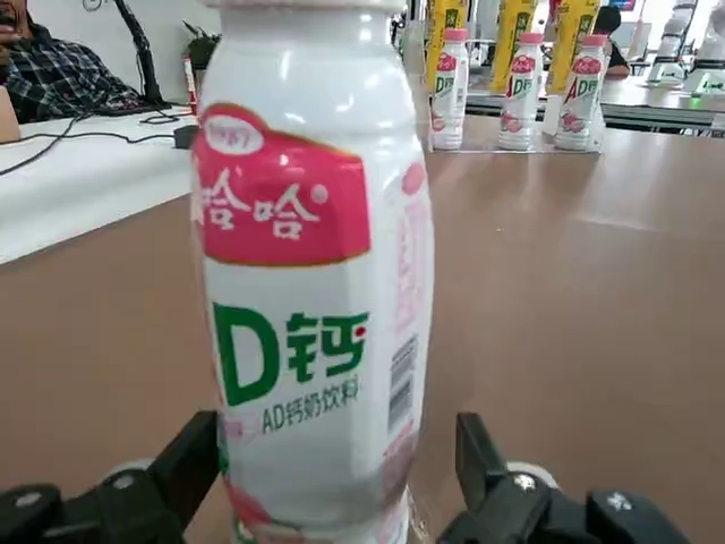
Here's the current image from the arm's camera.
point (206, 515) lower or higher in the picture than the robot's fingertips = lower
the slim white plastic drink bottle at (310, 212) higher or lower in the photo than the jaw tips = higher
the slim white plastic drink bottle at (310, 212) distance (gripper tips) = 10 cm
